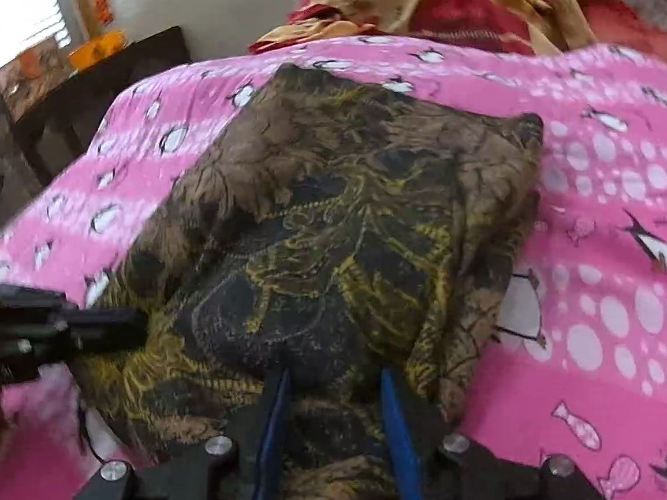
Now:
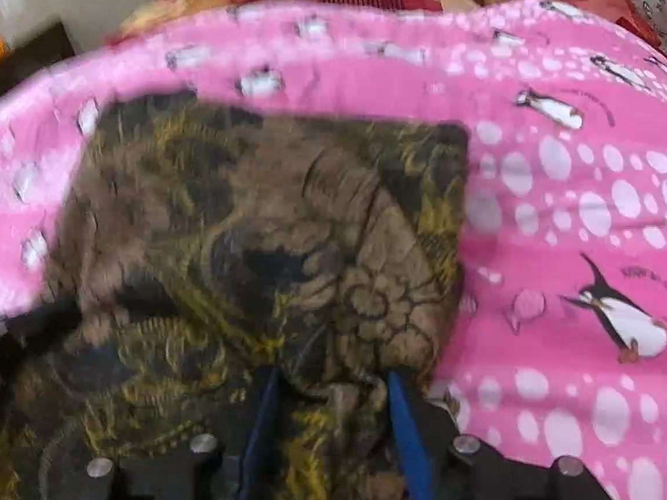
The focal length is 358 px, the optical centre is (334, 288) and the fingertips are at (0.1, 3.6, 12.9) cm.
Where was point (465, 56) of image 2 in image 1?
[547, 85]
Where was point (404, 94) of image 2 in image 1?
[501, 102]
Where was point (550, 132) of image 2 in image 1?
[601, 131]
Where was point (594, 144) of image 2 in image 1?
[634, 140]
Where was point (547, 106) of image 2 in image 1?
[603, 118]
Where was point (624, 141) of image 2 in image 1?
[658, 140]
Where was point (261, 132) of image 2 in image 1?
[413, 106]
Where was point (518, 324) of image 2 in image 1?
[577, 239]
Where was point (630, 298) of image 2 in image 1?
[659, 236]
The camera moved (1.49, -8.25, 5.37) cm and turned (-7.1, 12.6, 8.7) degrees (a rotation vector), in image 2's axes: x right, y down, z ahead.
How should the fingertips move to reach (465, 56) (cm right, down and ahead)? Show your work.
Match in image 1: (547, 85)
Lens distortion: too large to triangulate
Depth ≈ 22.6 cm
Right of the camera ≈ 10.4 cm
Down from the camera ≈ -18.4 cm
Offset = (right, down, depth) - fingertips = (10.4, -18.4, 22.6) - (0.1, 3.6, 12.9) = (10.3, -22.0, 9.7) cm
Between the fingers? no
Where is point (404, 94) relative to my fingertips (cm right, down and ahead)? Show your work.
Match in image 1: (501, 102)
Lens distortion: too large to triangulate
Depth ≈ 19.3 cm
Right of the camera ≈ 4.3 cm
Down from the camera ≈ -11.8 cm
Offset = (right, down, depth) - fingertips = (4.3, -11.8, 19.3) - (0.1, 3.6, 12.9) = (4.2, -15.4, 6.4) cm
Between the fingers? no
